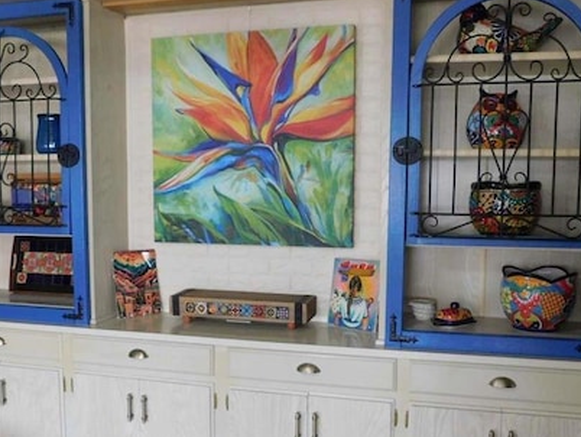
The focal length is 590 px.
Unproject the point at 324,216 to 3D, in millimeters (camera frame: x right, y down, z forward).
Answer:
(144, -7, 2495)

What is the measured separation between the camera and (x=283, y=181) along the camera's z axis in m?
2.53

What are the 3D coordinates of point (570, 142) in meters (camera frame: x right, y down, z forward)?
(1.08, -0.29, 2.29)

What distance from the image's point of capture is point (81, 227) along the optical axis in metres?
2.46

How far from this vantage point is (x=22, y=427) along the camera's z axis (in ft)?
8.17

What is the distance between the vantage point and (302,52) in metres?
2.49

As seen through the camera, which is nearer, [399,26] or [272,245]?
[399,26]

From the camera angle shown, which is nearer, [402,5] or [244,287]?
[402,5]

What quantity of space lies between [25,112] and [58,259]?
0.72 meters

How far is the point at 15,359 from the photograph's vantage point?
98.4 inches

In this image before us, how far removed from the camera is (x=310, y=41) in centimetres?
248

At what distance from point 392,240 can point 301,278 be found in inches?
21.6

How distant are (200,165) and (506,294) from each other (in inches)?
54.6

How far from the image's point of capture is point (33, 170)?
2.77m

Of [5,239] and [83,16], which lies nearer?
[83,16]

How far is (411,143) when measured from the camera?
2.12 m

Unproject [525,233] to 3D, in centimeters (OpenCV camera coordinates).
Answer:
(84, 6, 209)

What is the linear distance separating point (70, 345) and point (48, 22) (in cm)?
147

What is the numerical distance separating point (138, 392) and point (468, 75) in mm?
1829

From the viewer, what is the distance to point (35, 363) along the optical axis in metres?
2.47

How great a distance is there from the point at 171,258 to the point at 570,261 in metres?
1.70
